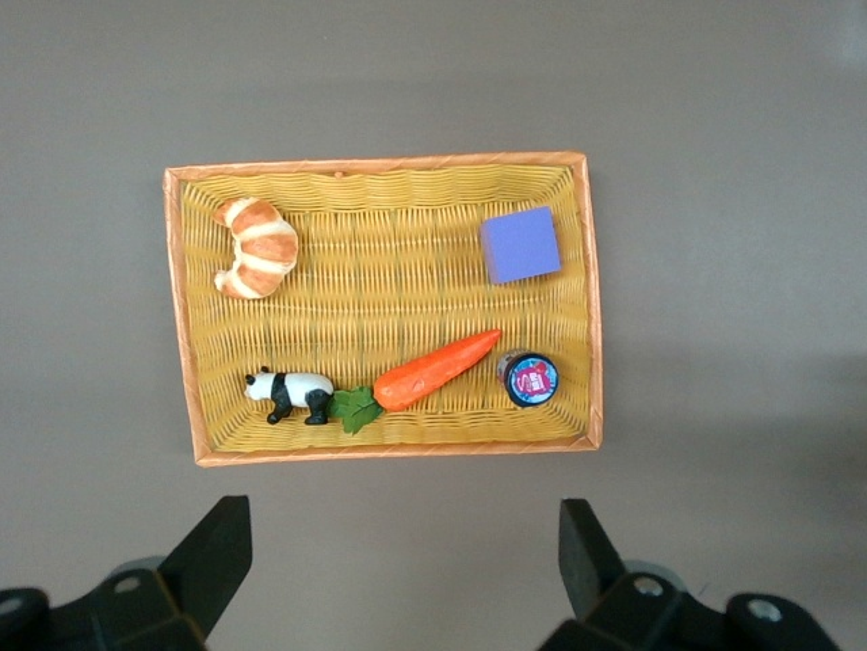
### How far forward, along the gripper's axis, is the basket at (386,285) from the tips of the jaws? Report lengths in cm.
approx. 39 cm

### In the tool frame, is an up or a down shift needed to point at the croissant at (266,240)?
up

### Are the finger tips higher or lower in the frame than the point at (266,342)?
lower

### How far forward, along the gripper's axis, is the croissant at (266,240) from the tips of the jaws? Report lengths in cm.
approx. 35 cm

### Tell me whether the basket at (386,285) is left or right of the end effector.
left

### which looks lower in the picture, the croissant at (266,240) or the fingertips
the fingertips

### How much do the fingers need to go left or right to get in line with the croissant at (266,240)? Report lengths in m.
left by 0.15 m

